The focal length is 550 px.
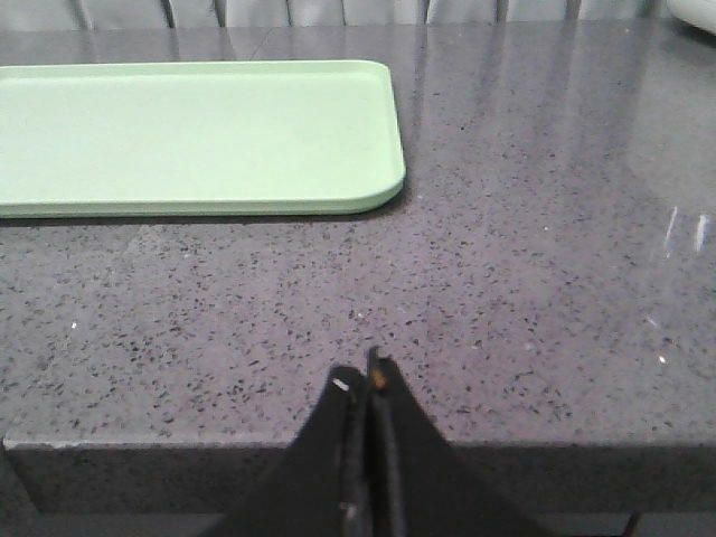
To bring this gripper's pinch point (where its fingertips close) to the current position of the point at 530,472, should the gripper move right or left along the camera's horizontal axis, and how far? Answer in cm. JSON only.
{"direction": "right", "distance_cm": 5.4}

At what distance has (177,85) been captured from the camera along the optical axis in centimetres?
48.0

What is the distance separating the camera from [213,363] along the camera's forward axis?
0.676 feet

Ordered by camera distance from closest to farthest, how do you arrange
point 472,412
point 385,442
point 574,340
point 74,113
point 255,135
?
point 385,442 → point 472,412 → point 574,340 → point 255,135 → point 74,113

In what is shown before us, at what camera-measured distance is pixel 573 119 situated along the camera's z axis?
408 millimetres

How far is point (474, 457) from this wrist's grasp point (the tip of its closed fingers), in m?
0.076

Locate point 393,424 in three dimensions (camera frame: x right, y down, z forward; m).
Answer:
(0.006, 0.027, 0.087)

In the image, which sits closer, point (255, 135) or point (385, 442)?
point (385, 442)

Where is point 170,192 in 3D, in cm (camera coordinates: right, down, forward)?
(-10.5, -3.6, 31.5)

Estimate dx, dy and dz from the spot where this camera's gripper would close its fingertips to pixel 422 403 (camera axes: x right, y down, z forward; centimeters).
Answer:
(2.0, 1.8, 7.1)

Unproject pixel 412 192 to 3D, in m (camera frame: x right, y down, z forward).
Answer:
(0.033, -0.036, 0.316)

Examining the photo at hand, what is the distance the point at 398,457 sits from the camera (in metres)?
0.078

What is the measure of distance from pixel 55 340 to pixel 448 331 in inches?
6.09

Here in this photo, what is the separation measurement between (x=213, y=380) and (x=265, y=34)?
57.4cm

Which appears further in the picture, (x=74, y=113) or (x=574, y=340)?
(x=74, y=113)

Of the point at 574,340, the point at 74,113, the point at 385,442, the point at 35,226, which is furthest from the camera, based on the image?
the point at 74,113

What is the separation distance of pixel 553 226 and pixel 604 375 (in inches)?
4.03

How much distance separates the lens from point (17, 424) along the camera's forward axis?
18.4 cm

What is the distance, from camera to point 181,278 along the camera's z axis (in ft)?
0.825

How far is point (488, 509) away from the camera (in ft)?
0.213

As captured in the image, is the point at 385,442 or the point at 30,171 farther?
the point at 30,171

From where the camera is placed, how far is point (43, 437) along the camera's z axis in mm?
180

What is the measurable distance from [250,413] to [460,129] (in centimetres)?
27.7

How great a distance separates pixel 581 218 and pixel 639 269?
0.152 feet

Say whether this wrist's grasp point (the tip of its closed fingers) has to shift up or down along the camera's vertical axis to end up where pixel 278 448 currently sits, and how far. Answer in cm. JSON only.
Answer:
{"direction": "down", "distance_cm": 2.9}

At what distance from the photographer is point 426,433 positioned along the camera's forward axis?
0.277ft
